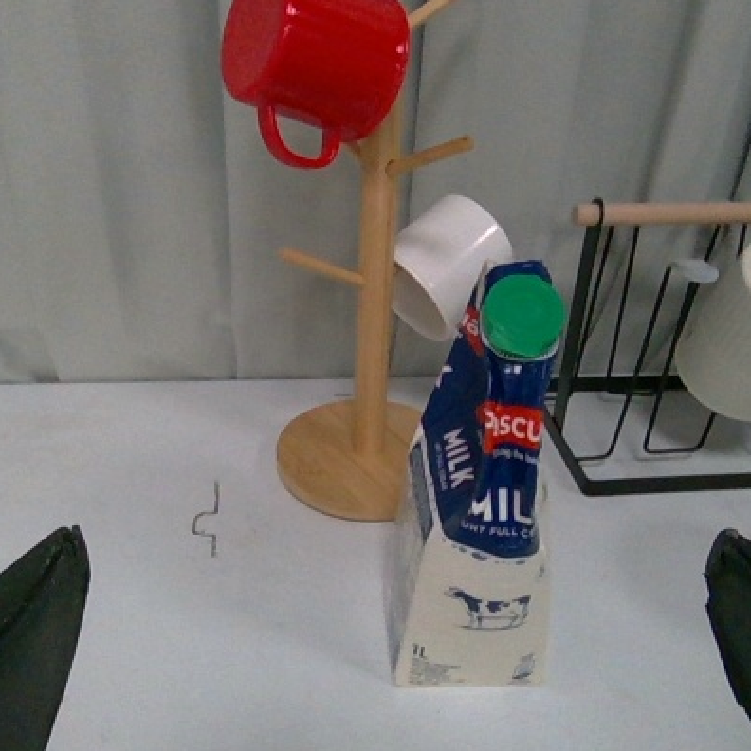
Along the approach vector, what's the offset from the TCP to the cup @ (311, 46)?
about 28.7 centimeters
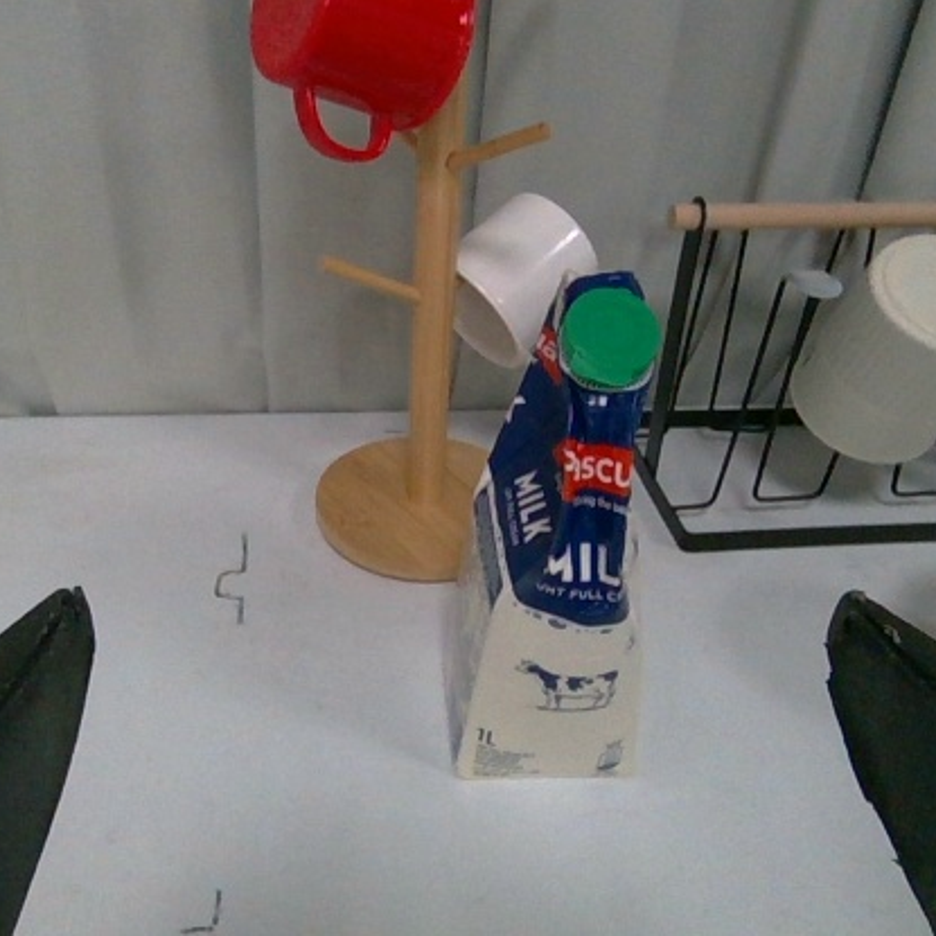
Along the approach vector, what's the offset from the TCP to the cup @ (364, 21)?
about 28.8 centimeters
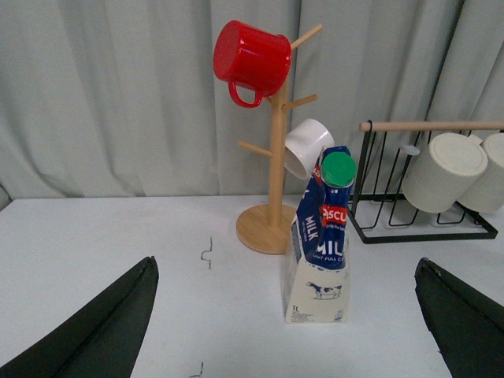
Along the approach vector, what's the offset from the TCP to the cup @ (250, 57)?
about 28.7 centimeters
